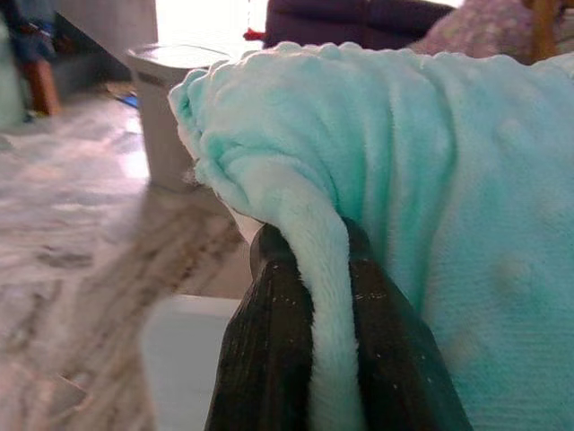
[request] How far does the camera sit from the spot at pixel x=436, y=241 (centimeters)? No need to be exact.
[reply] That's 9 cm.
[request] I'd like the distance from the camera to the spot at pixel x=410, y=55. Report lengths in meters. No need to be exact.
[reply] Its depth is about 0.13 m.
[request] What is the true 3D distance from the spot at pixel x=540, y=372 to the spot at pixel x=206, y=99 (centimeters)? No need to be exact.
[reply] Approximately 12 cm.
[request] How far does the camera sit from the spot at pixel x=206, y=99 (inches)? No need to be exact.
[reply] About 5 in from the camera.
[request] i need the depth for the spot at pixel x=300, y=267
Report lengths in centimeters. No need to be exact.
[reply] Its depth is about 7 cm.
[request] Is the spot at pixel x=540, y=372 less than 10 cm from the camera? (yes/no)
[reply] yes
